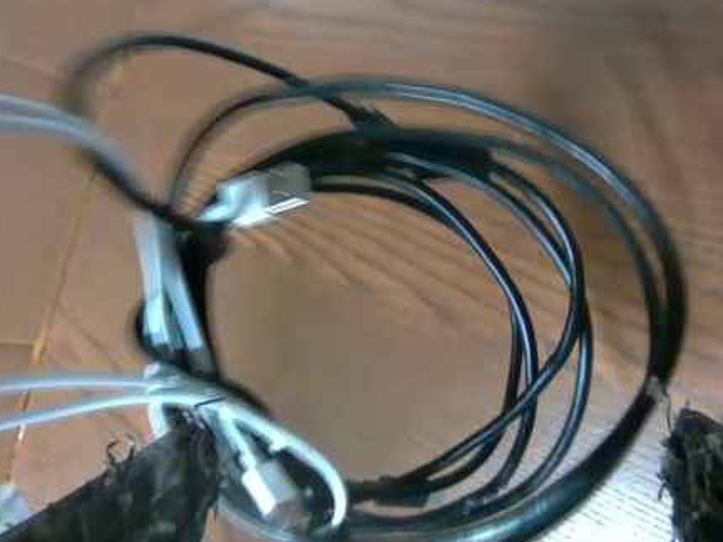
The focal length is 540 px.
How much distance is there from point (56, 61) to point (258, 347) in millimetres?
562

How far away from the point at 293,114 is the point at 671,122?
0.335 m

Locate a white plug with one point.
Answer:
[271,189]

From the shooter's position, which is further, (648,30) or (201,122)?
(201,122)

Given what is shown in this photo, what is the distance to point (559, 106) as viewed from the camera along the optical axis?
0.317 meters

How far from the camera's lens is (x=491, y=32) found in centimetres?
36.3

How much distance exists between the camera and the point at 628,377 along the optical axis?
10.38 inches

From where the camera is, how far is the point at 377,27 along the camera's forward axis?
44.8cm

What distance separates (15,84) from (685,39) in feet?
2.637

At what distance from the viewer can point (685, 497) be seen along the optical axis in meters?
0.077

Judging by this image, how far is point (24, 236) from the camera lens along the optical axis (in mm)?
816

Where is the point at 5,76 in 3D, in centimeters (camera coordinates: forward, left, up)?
(75.8, 45.6, 25.2)

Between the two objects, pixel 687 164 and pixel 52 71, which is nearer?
pixel 687 164

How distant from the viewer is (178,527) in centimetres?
8.4

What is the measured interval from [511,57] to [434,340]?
193 millimetres

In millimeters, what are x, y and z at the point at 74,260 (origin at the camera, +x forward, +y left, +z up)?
(832, 409, 16)

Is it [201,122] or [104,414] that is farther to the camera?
[104,414]

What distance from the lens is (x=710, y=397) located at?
236mm
